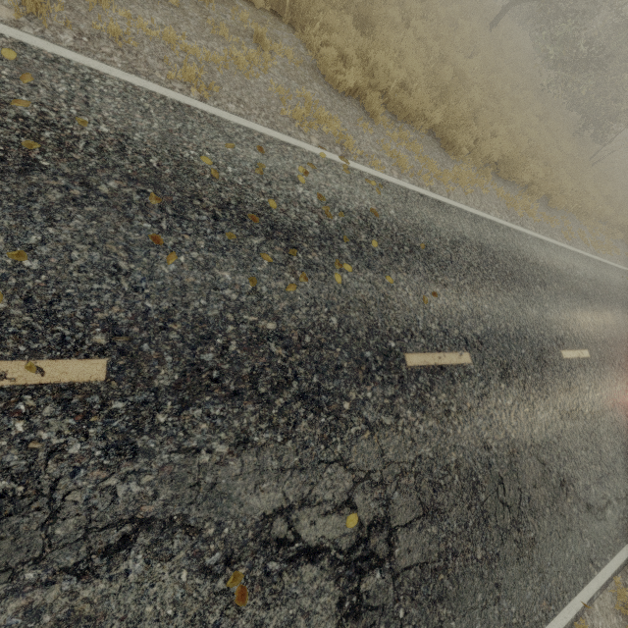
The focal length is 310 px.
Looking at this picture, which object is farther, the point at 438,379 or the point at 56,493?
the point at 438,379

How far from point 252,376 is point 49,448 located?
62.7 inches

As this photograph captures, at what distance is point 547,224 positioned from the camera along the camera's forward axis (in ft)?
35.1

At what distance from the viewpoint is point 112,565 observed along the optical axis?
217 cm

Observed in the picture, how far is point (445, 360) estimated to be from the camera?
4801mm

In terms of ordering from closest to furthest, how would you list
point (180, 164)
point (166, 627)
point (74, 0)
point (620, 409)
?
point (166, 627), point (180, 164), point (74, 0), point (620, 409)

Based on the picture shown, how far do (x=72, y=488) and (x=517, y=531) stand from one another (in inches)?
210

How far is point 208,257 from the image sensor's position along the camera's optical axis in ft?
11.1

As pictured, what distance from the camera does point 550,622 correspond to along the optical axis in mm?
4168

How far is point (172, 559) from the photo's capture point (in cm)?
234

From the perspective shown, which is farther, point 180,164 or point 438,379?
point 438,379

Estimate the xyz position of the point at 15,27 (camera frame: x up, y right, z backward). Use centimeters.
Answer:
(305, -319, -335)

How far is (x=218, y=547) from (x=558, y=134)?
2188 cm

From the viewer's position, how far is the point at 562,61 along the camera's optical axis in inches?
630

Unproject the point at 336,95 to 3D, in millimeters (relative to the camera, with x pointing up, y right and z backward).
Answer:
(4558, 461, -6555)

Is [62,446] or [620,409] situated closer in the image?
[62,446]

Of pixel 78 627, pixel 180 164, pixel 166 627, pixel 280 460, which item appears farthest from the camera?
pixel 180 164

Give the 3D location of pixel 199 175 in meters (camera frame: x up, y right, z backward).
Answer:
(1.67, -1.37, -3.77)

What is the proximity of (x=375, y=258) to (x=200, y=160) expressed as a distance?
9.01ft

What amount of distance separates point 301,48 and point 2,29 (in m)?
5.14

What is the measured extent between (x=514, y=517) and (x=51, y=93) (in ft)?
25.0

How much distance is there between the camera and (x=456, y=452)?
424 centimetres

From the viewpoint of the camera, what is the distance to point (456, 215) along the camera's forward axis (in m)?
7.01
